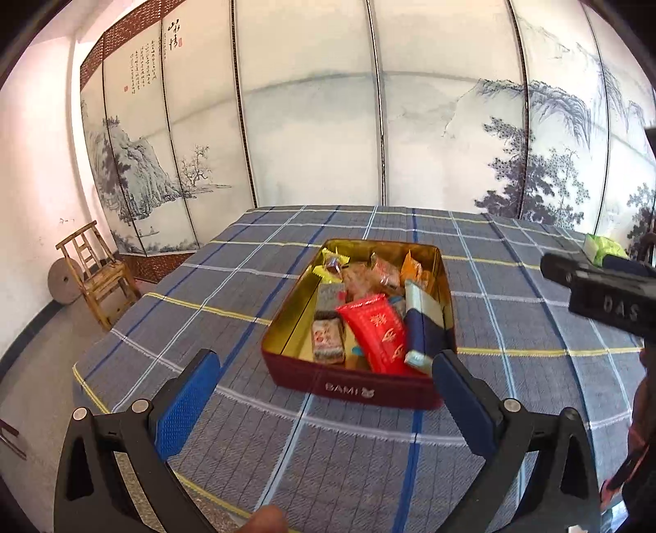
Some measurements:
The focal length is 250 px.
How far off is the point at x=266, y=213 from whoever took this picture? 720 millimeters
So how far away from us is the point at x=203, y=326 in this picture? 320 millimeters
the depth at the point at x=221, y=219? 1088 millimeters
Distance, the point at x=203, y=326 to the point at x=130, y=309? 192 millimeters
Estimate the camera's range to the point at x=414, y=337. 220 millimeters
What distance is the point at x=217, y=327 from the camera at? 315 millimeters
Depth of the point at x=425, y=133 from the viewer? 654 millimeters
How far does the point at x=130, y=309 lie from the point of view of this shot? 361 millimeters
